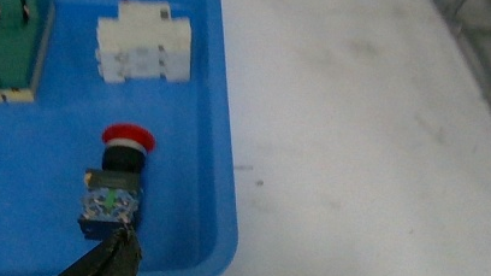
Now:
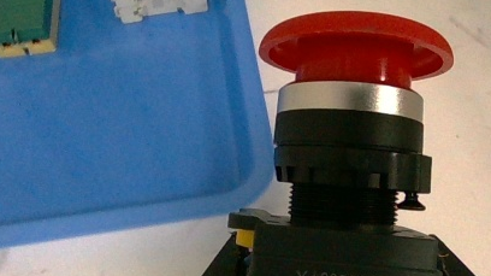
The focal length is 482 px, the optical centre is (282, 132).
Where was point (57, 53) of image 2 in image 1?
[34, 104]
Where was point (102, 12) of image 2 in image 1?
[86, 69]
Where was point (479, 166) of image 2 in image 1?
[429, 265]
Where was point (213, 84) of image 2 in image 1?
[185, 154]
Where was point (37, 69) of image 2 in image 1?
[12, 118]
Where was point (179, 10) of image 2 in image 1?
[162, 76]
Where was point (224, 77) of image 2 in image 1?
[196, 148]
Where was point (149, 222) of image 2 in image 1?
out of view
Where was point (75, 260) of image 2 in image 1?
out of view
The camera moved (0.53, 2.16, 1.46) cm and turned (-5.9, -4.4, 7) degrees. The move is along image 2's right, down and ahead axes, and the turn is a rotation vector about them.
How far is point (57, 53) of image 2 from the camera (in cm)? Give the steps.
In image 1: (34, 104)
Lens distortion: small
Corrected for the turn = (34, 104) rotated by (5.9, 4.4, -7) degrees = (73, 83)
Disparity in y = 83 - 53 = 30 px
Pixels from centre = 83 - 132 = -49 px
Depth = (focal length · move down - pixels from centre · move ahead) / disparity = (482 · 2.16 - (-49) · 1.46) / 30 = (1041.12 - (-71.54)) / 30 = 1112.66 / 30 = 37.1 cm
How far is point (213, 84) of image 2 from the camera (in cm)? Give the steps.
In image 1: (185, 154)
Lens distortion: small
Corrected for the turn = (185, 154) rotated by (5.9, 4.4, -7) degrees = (223, 114)
Disparity in y = 114 - 84 = 30 px
Pixels from centre = 114 - 132 = -18 px
Depth = (focal length · move down - pixels from centre · move ahead) / disparity = (482 · 2.16 - (-18) · 1.46) / 30 = (1041.12 - (-26.28)) / 30 = 1067.4 / 30 = 35.6 cm
